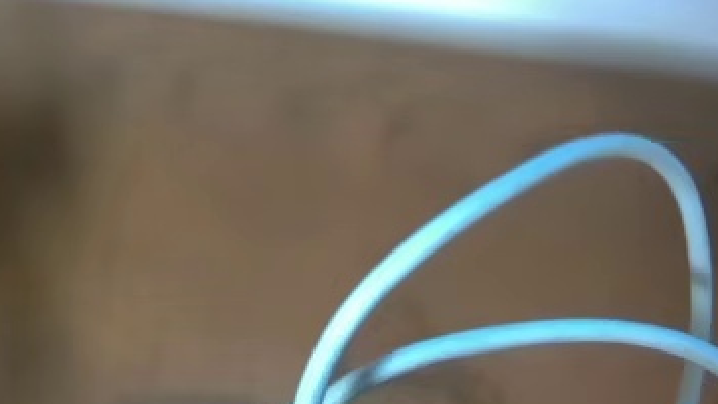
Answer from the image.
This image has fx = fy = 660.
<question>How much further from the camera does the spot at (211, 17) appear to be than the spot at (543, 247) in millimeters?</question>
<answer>115</answer>
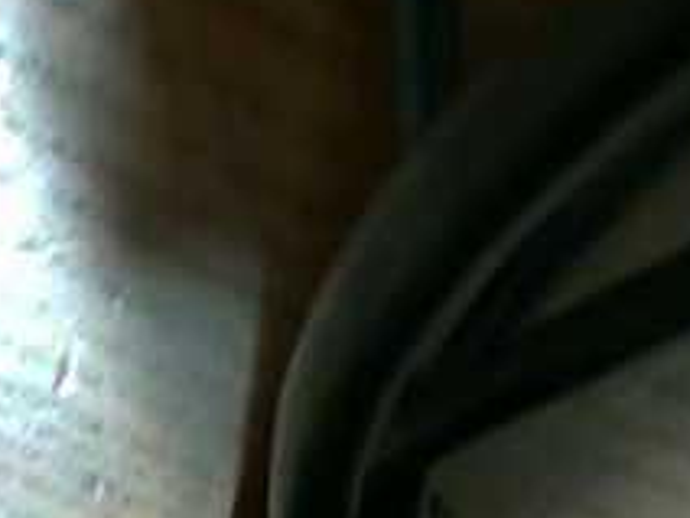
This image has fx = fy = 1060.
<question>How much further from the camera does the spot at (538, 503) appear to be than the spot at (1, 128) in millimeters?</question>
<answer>23</answer>
